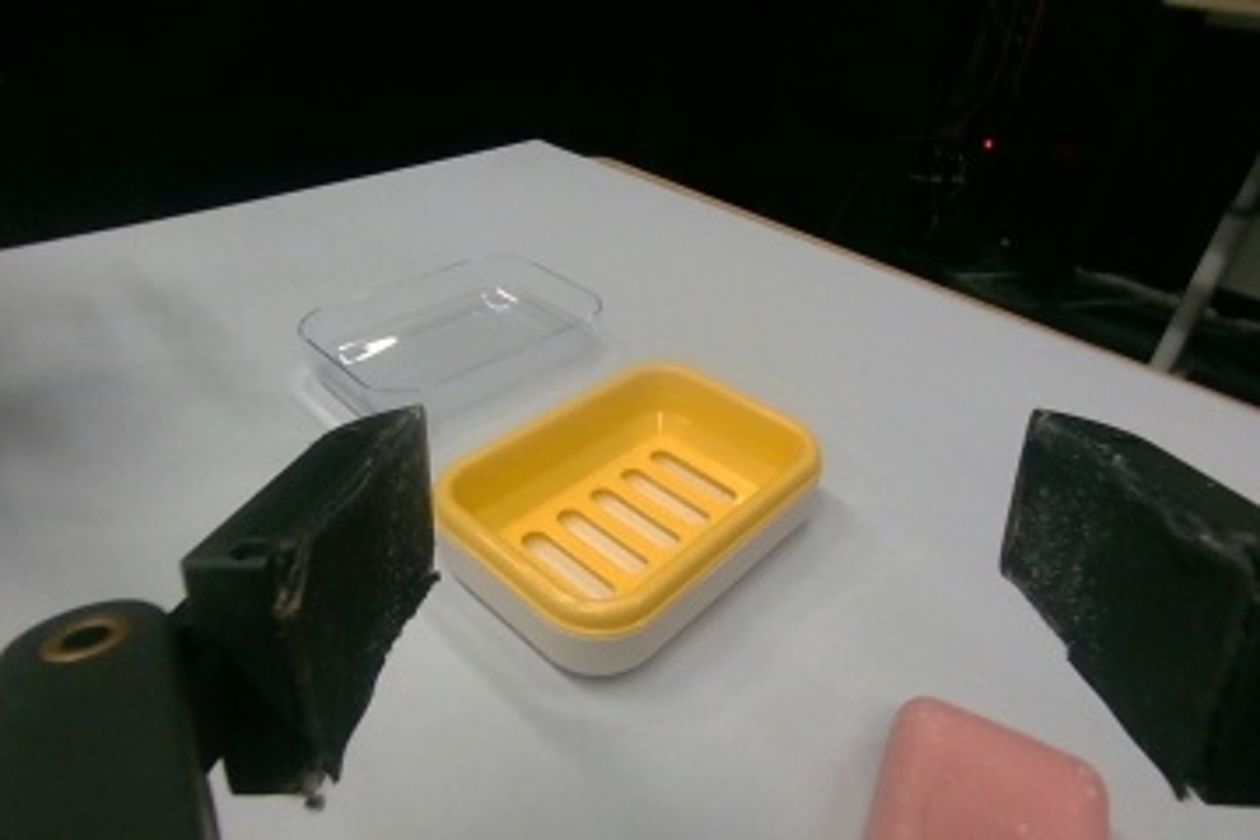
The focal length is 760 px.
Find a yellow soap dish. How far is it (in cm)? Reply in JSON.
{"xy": [610, 516], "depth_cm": 28.8}
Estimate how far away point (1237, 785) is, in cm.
6.5
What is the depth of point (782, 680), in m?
0.24
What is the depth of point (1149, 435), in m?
0.36
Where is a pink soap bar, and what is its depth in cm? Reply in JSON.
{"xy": [981, 782], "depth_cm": 18.8}
